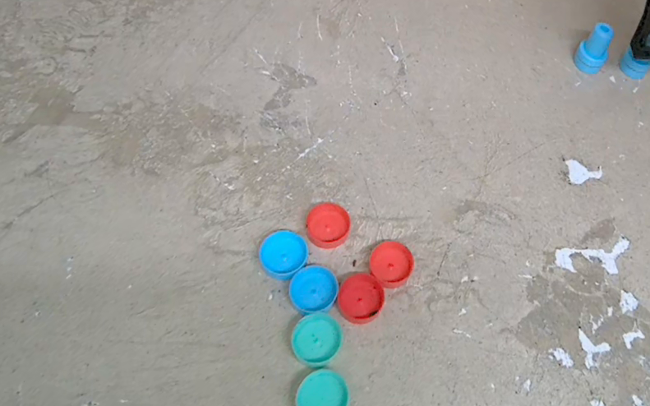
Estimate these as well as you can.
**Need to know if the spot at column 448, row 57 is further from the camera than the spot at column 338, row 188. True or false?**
True.

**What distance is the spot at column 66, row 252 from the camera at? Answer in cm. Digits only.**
34.5

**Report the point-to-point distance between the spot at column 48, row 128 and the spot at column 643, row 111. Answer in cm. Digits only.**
42.5

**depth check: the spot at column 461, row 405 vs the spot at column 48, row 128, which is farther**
spot at column 48, row 128

